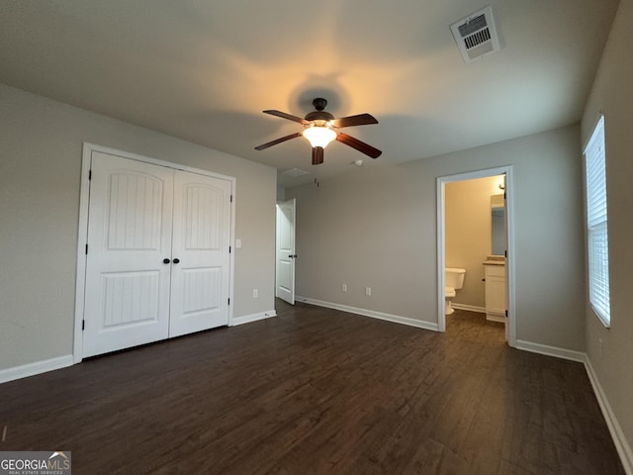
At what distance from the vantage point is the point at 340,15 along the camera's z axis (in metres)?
1.46

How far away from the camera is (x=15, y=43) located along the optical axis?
1.70 m

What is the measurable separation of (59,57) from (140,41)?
688 millimetres

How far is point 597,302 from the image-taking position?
211cm

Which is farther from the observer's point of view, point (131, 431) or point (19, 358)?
point (19, 358)

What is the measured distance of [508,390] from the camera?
206 centimetres

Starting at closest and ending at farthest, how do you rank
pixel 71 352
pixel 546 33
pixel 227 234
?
1. pixel 546 33
2. pixel 71 352
3. pixel 227 234

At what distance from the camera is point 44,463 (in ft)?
4.43

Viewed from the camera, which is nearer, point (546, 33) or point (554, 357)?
point (546, 33)

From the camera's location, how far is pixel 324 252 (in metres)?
4.93

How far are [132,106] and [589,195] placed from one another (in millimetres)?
4211

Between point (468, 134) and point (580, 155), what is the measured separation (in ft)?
3.45

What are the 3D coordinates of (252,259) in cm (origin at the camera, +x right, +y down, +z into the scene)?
(-96, 33, 396)

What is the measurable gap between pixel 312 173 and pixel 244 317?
259 cm

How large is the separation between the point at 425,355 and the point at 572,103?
8.73ft

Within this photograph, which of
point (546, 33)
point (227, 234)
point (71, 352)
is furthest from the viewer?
point (227, 234)

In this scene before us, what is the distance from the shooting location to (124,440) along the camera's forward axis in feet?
4.91

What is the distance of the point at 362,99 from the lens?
7.40 ft

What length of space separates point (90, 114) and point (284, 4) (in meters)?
2.32

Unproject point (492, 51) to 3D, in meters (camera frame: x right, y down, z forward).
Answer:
(1.14, -1.20, 1.70)

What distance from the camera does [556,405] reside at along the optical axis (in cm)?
186

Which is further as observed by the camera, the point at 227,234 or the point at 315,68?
the point at 227,234

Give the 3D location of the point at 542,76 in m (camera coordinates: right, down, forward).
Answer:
(1.68, -1.19, 1.95)
